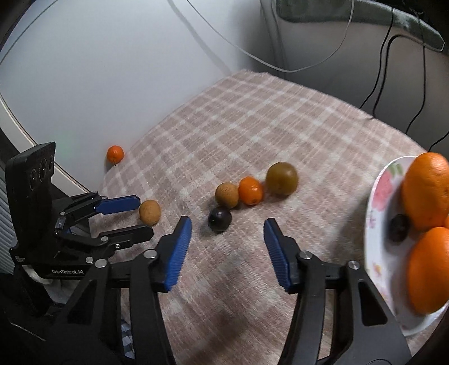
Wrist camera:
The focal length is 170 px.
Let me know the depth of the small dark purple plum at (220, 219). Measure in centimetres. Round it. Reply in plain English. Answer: The z-distance from the camera to the small dark purple plum at (220, 219) is 15 cm.
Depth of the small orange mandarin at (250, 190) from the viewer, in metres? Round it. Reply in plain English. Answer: In camera coordinates, the small orange mandarin at (250, 190) has a depth of 0.16 m.
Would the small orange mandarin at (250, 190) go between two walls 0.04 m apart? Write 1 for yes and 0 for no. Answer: 1
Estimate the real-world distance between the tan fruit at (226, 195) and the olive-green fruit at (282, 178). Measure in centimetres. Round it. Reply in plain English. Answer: Measured in 3D, the distance from the tan fruit at (226, 195) to the olive-green fruit at (282, 178) is 5 cm.
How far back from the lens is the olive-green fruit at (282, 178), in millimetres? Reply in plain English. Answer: The range from the camera to the olive-green fruit at (282, 178) is 152 mm.
